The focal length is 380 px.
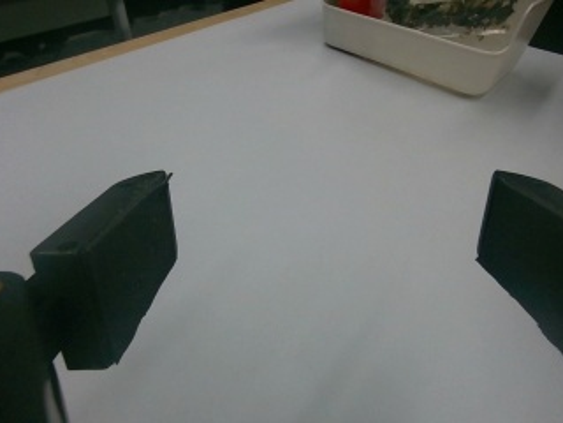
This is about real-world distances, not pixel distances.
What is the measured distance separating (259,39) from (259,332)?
0.404 metres

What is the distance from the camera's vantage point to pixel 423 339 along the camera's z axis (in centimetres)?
19.8

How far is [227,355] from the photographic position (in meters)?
0.189

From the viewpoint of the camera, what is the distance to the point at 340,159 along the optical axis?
1.013 ft

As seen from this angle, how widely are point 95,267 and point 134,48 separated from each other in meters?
0.456

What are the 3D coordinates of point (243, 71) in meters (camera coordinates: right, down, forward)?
(-0.040, -0.152, 0.418)

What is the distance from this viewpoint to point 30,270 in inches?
8.71

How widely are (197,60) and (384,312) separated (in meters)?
0.353

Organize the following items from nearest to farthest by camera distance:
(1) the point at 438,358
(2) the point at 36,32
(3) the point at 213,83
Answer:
(1) the point at 438,358 → (3) the point at 213,83 → (2) the point at 36,32

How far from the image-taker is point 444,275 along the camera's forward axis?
0.749 feet

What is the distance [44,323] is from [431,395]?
0.172 metres

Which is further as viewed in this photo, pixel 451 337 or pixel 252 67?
pixel 252 67

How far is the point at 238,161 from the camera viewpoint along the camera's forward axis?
0.993 ft

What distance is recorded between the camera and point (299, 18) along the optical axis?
1.837 feet

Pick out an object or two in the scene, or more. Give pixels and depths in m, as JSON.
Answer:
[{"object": "tray", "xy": [423, 57], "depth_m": 0.399}]

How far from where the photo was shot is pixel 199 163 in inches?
11.80

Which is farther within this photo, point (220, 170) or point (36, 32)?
point (36, 32)

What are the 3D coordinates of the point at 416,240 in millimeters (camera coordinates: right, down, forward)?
(89, 19, 248)
